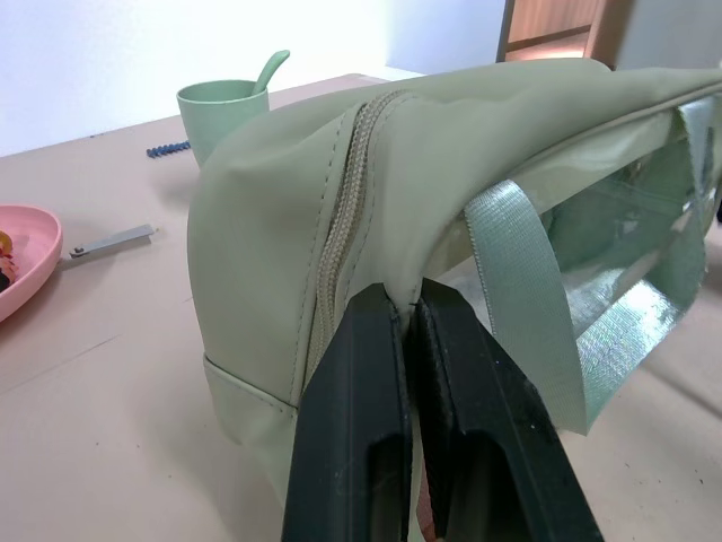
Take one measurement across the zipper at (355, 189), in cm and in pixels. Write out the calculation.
Actual size ≈ 7.3 cm
Opposite edges: (308, 349), (383, 94)
Size in pixels = √((383 − 308)² + (349 − 94)²) = 266 px
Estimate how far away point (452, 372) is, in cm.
6.6
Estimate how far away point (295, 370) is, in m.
0.13
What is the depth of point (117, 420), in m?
0.22
